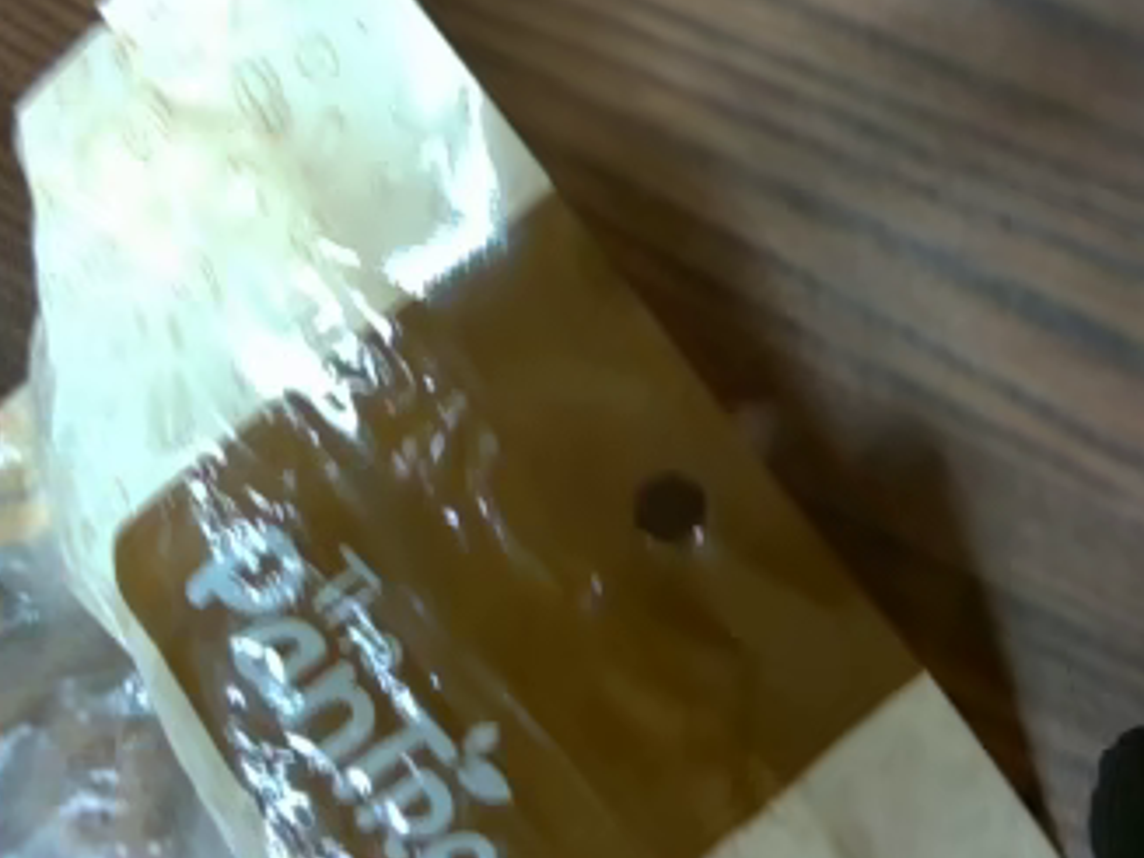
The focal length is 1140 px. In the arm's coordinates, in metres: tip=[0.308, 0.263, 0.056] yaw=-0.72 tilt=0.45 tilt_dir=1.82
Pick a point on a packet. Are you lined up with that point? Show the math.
Packet: at (589, 768)
Going straight down, the gripper lands at: (649, 653)
Error right in the picture: about -0.006 m
Error up in the picture: about -0.013 m
Picture right, in the arm's axes = (cos(yaw), sin(yaw)) = (cos(-0.72), sin(-0.72)) = (0.752, -0.659)
Picture up, in the arm's axes = (-sin(yaw), cos(yaw)) = (0.659, 0.752)
Move = error right * picture right + error up * picture up = -0.006 * (0.752, -0.659) + (-0.013) * (0.659, 0.752) = (-0.013, -0.006) m
Target = tip + move = (0.308, 0.263) + (-0.013, -0.006) = (0.295, 0.257) m
Length of the move = sqrt((-0.013)^2 + (-0.006)^2) = 0.014 m
Lined up (within 0.02 m)? 0.014 < 0.02, so yes
